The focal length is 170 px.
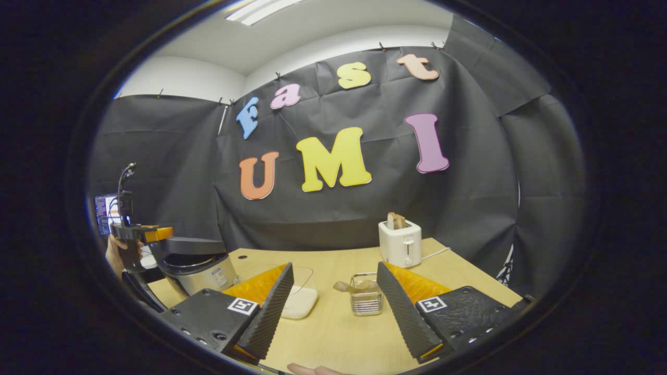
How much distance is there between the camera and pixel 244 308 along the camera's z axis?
0.209 ft

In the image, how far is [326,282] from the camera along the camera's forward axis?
1.693 ft

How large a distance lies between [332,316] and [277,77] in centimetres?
163.7

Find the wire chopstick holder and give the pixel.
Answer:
(366, 301)

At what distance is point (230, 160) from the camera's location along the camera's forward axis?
104.0 centimetres

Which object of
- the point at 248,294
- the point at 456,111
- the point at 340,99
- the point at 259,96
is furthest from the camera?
the point at 259,96

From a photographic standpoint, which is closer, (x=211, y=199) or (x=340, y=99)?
(x=340, y=99)

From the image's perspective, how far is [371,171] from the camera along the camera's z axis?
0.728 m

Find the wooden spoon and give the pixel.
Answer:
(346,286)

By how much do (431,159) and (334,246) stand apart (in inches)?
25.50

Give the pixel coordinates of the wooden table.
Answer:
[338, 344]

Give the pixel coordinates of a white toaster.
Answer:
(399, 242)

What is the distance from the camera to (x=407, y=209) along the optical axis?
0.705 meters

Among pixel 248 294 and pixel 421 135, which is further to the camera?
pixel 421 135

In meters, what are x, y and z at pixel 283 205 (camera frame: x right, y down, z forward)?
(-0.252, 0.016, 0.898)

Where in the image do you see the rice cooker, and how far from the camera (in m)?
(200, 265), 0.309 m

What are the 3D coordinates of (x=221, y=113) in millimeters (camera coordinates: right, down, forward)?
(-925, -864, 1045)

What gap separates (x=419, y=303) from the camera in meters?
0.068

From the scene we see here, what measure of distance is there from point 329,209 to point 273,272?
27.29 inches

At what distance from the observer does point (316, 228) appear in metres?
0.846

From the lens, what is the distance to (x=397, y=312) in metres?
0.085

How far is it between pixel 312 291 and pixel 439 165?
71.5cm
